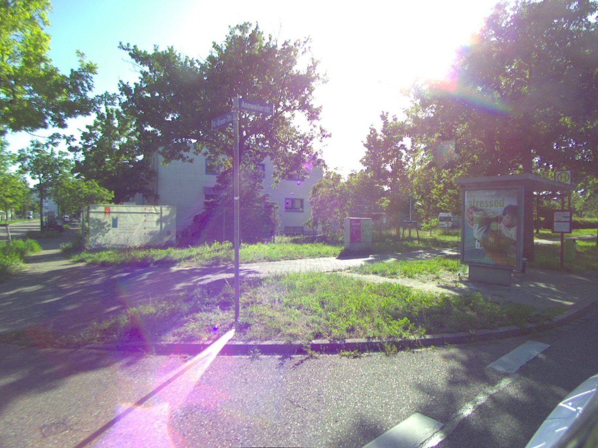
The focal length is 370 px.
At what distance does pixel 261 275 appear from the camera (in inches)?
322

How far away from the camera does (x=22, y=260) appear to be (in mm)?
10119

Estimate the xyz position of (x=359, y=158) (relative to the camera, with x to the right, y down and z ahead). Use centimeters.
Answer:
(505, -533, 3163)

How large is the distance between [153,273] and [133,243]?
644 cm

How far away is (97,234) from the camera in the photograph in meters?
13.3

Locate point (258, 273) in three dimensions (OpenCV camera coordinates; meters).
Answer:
(-0.98, 1.14, 8.84)

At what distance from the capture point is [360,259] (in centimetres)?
1256

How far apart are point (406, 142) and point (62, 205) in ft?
76.9

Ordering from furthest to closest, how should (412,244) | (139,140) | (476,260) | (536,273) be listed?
(412,244) → (139,140) → (536,273) → (476,260)

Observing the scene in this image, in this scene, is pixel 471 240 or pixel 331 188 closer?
pixel 471 240

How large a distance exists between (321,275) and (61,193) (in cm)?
1105

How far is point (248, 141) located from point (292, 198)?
58.8ft

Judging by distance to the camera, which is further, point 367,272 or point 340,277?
point 367,272

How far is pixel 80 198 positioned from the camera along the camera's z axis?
43.4ft

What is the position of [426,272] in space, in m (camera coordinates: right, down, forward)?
(3.32, 1.22, 9.97)

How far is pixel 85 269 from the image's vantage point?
28.5 feet

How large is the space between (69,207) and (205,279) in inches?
362

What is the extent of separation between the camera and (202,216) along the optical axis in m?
19.4

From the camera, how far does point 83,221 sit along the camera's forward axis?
1300 centimetres

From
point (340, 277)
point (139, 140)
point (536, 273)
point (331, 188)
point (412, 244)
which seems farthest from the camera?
point (331, 188)

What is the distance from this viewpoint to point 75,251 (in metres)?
12.7

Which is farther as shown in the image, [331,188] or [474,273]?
[331,188]

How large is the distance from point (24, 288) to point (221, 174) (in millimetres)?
13789
